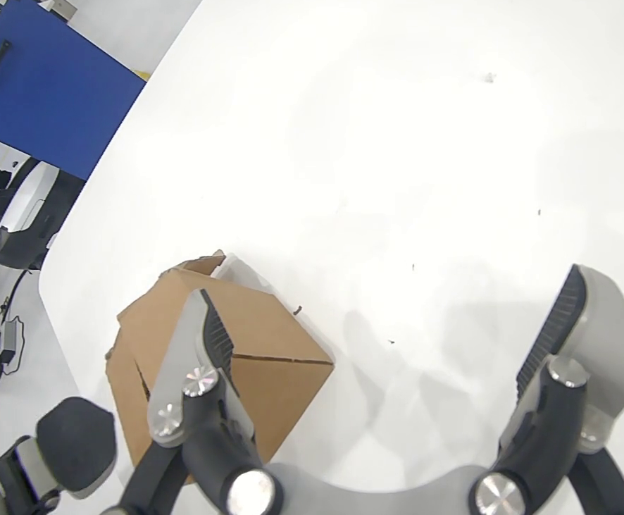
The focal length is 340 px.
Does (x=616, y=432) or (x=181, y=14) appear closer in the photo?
(x=616, y=432)

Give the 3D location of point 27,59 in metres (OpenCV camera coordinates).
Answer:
(-0.836, -0.580, 1.084)

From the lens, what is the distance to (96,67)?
1212 millimetres

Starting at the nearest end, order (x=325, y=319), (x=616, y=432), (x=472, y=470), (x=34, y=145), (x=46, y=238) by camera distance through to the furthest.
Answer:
(x=472, y=470) → (x=616, y=432) → (x=325, y=319) → (x=34, y=145) → (x=46, y=238)

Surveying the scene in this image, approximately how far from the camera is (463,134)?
214 mm

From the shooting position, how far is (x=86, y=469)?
204 mm

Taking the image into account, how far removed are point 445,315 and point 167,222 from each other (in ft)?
1.018

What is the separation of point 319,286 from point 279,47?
289mm

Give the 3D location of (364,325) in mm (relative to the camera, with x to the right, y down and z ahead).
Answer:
(35, 44, 206)

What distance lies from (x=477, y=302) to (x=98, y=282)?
41.5 centimetres

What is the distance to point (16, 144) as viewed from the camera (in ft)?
3.839

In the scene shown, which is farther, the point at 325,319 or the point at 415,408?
the point at 325,319

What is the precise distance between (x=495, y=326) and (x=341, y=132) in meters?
0.195

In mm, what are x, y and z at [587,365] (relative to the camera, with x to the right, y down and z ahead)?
(64, 25, 67)

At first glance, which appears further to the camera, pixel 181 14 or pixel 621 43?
pixel 181 14

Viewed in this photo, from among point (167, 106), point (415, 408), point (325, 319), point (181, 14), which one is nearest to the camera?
point (415, 408)

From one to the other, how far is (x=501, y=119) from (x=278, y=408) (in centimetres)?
22.3

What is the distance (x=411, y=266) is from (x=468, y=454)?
105mm

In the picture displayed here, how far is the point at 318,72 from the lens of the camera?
0.327m

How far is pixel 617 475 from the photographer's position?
2.53 inches

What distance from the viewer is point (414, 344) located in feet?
0.602

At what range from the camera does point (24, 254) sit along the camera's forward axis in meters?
2.226

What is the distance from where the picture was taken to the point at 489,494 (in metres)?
0.050
